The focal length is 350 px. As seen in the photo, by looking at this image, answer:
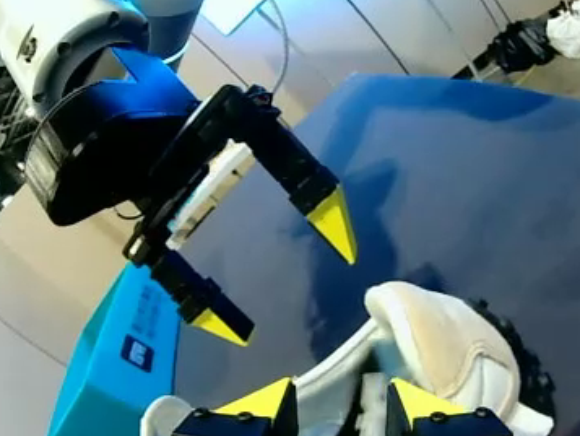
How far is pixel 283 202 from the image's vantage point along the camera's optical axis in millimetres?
618

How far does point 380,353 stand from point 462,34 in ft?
7.803

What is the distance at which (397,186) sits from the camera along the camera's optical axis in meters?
0.385

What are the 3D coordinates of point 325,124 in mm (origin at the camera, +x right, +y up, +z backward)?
(76, 210, -749)

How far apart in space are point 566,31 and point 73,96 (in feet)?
7.541

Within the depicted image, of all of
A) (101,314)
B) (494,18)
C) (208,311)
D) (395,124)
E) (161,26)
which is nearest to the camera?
(208,311)

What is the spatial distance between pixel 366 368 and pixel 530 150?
0.253 meters

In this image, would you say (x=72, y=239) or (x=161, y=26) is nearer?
(x=161, y=26)

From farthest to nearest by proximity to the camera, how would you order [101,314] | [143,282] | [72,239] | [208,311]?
[72,239] → [101,314] → [143,282] → [208,311]

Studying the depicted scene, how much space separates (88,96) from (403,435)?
0.546ft

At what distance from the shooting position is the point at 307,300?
1.210ft

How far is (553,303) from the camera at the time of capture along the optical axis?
6.51 inches

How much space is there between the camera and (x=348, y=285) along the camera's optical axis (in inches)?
13.20

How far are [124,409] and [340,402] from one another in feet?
1.246

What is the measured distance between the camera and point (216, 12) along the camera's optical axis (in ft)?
4.765

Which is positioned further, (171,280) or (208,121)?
(171,280)

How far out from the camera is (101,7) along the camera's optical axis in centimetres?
15.7

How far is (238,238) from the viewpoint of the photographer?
67.5 centimetres

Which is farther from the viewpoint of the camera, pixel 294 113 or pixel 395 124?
pixel 294 113

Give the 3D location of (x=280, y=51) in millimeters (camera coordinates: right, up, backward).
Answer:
(-91, 1033, -1961)

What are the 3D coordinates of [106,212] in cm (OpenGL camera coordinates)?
(-149.5, 7.6, -250.7)

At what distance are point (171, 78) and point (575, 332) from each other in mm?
289

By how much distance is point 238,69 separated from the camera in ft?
6.618
